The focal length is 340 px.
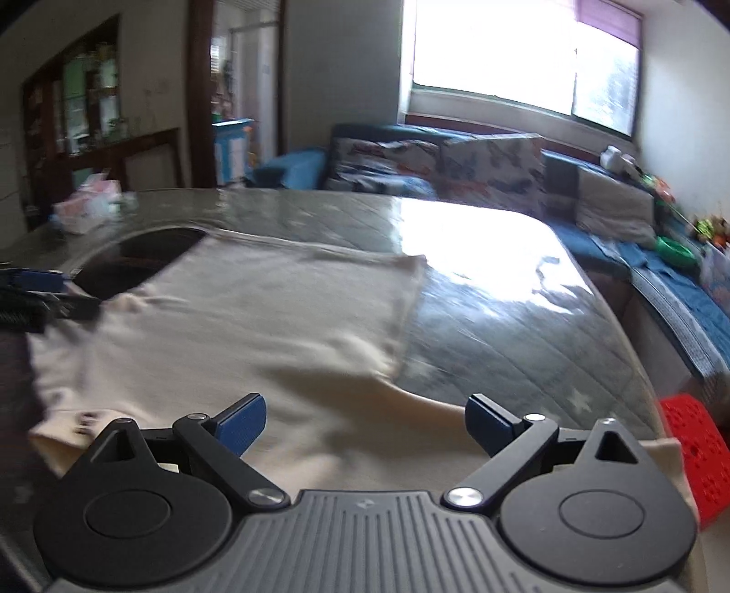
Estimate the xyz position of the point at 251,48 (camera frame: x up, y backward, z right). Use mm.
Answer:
(3408, -3123, -1448)

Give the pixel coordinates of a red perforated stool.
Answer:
[698,456]

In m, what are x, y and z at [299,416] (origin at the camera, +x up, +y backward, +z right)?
(-0.060, -0.196, -0.039)

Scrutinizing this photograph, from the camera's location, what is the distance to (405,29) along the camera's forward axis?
1.54 m

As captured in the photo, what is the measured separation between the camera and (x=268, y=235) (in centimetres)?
43.8

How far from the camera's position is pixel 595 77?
1814 mm

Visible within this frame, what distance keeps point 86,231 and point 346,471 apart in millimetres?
664

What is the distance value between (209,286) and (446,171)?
1783 millimetres

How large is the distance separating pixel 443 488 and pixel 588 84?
10.596 ft

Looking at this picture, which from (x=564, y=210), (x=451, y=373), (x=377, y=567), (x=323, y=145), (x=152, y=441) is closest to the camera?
(x=377, y=567)

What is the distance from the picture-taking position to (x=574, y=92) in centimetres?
196.1

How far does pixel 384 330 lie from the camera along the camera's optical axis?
26.7 centimetres

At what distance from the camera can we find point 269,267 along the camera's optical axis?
0.35m

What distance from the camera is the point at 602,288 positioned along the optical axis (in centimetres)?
132.7

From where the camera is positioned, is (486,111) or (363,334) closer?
(363,334)

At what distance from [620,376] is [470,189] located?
1.73 metres

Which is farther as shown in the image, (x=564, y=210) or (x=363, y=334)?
(x=564, y=210)

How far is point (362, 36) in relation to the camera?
157.2cm
